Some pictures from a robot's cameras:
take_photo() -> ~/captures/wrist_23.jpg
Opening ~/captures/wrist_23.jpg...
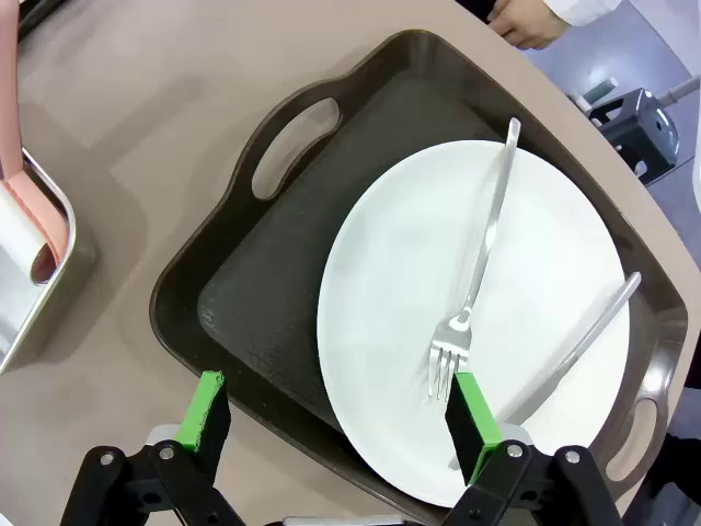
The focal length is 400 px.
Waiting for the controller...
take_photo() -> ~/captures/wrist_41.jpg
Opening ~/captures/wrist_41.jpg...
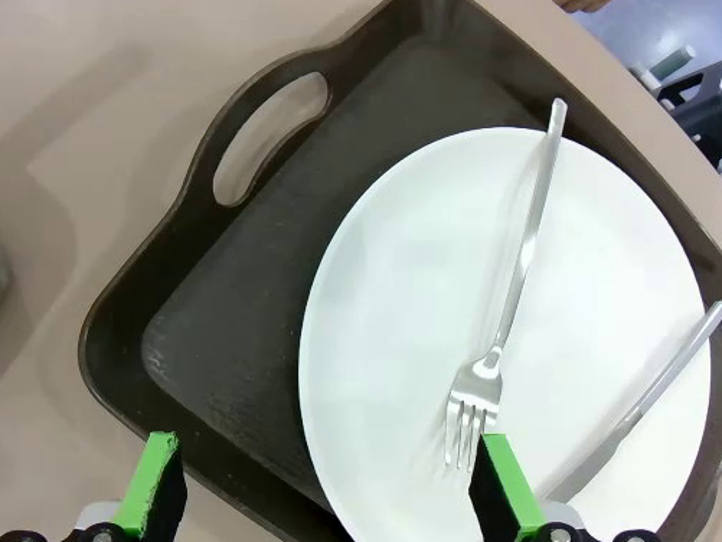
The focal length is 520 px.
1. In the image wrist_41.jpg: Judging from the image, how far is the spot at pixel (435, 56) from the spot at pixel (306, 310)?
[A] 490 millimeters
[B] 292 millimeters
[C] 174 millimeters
[C] 174 millimeters
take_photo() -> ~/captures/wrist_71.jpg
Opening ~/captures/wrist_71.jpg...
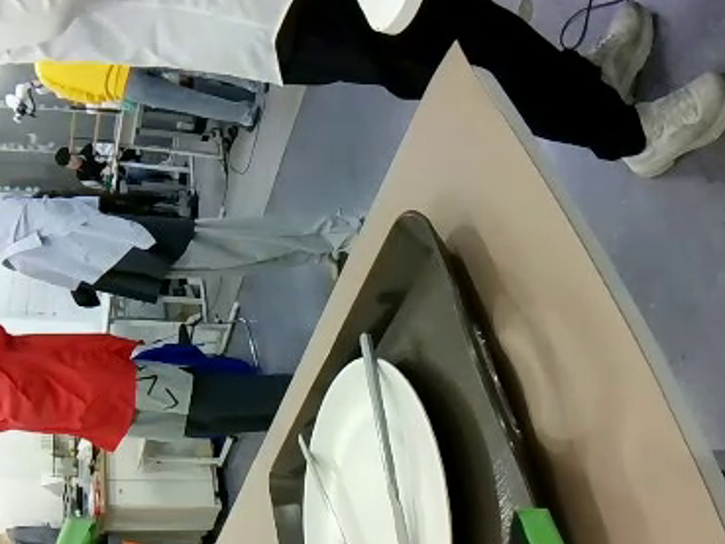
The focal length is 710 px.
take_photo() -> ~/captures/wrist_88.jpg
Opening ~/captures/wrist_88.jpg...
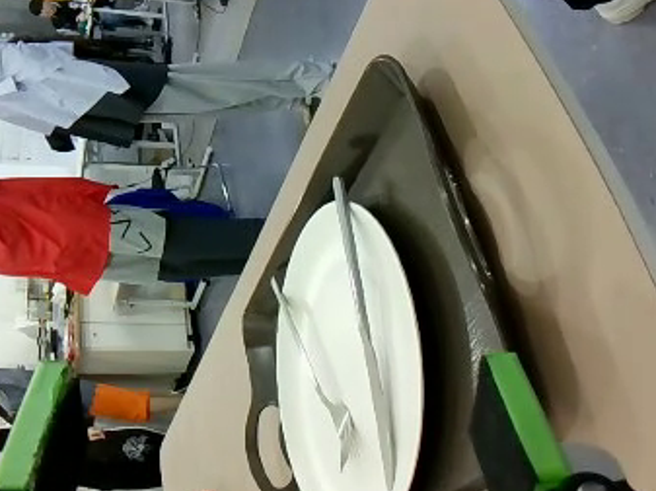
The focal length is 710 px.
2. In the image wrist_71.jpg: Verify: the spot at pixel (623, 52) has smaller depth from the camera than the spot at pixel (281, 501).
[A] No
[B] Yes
[A] No
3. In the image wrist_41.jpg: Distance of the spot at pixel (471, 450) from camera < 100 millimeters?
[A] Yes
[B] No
[B] No
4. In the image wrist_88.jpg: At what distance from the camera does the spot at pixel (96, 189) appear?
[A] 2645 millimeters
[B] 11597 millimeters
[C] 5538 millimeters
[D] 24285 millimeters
[A] 2645 millimeters
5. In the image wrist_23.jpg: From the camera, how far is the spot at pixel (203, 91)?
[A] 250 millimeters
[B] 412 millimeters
[A] 250 millimeters
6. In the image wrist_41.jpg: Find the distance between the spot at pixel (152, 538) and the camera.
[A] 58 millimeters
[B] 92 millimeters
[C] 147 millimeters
[B] 92 millimeters
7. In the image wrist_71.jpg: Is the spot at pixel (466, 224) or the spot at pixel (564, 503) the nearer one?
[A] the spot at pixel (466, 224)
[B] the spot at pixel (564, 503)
[B] the spot at pixel (564, 503)
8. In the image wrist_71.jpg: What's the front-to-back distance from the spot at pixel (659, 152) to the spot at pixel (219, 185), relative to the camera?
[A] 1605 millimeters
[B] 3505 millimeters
[B] 3505 millimeters
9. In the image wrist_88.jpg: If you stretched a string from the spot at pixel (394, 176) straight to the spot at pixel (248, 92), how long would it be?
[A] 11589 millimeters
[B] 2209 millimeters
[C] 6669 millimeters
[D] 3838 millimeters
[B] 2209 millimeters
